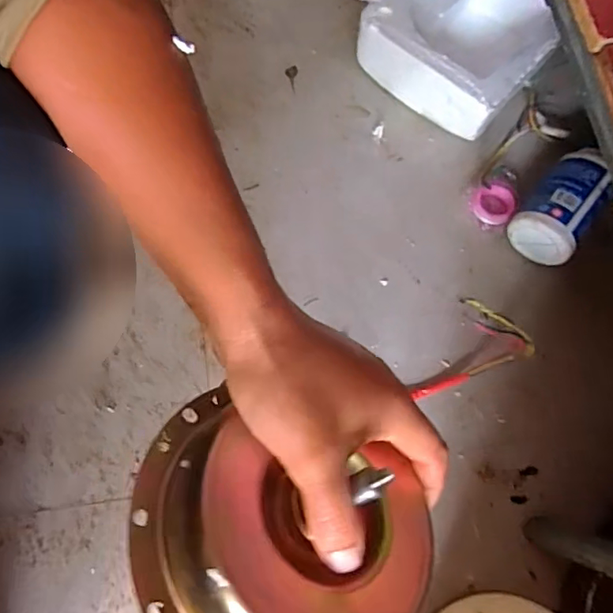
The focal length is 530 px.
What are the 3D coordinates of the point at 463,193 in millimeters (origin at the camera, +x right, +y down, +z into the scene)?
(186, -138, 652)

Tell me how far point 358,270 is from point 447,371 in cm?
14.8

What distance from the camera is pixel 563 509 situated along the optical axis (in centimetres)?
56.4

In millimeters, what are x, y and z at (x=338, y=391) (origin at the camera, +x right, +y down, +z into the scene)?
(13, 35, 225)

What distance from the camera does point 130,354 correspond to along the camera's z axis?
1.878 feet

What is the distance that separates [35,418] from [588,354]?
58.2 cm

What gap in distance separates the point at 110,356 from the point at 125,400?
0.167ft

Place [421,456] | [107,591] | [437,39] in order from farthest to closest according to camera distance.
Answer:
[437,39] → [107,591] → [421,456]

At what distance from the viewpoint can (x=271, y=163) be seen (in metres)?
0.64

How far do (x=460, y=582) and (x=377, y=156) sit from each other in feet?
1.54

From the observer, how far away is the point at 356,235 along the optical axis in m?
0.63

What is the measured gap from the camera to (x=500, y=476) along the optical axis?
1.890 feet

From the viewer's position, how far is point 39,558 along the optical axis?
0.51m

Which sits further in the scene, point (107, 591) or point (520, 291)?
point (520, 291)

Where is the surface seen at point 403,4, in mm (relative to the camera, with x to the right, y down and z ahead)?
(116, -367, 643)

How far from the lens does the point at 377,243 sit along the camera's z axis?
0.63 meters

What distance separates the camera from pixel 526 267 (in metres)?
0.63

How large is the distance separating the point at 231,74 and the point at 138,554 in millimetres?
588

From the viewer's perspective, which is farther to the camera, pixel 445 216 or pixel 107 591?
pixel 445 216

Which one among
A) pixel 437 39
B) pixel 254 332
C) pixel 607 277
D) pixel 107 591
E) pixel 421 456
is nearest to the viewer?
pixel 254 332

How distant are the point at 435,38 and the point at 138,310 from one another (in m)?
0.49

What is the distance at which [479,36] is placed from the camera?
0.67 meters

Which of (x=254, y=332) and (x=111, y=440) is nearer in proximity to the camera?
(x=254, y=332)
